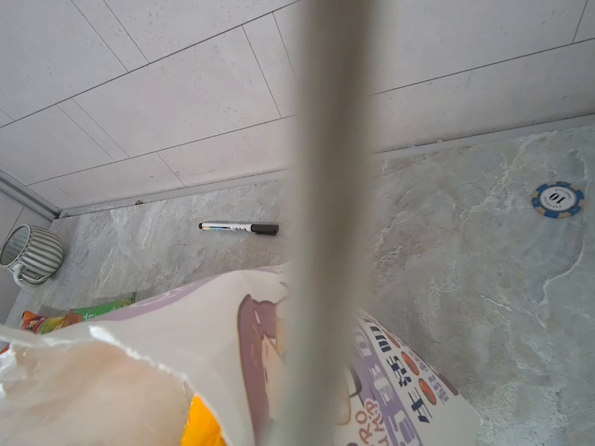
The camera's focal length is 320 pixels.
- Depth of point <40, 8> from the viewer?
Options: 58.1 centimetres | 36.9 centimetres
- 36.9 centimetres
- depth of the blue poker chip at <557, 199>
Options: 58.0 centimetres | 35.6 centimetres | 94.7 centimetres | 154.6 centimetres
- 35.6 centimetres
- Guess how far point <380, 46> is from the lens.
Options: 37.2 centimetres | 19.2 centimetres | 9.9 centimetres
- 37.2 centimetres
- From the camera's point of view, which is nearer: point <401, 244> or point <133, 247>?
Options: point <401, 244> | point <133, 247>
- point <401, 244>
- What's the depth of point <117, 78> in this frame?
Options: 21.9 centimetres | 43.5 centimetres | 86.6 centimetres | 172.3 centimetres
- 43.5 centimetres
